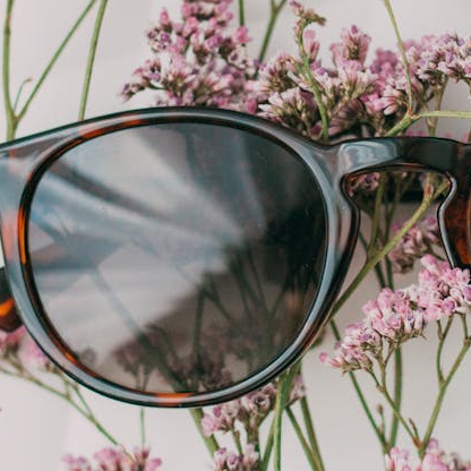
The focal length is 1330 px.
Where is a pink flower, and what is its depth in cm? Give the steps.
Pixel: (403, 316)
Endpoints: (328, 364), (469, 273)
Size in pixels = sqrt((469 - 328)^2 + (364 - 273)^2) = 168 px
Actual size ≈ 2.5 cm
Depth = focal length * actual size / size in pixels = 1330 * 2.5 / 168 = 19.8 cm
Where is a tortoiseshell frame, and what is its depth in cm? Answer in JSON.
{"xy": [395, 154], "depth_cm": 21.0}
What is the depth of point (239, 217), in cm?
21.9
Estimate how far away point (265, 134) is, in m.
0.22
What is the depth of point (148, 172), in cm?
22.1
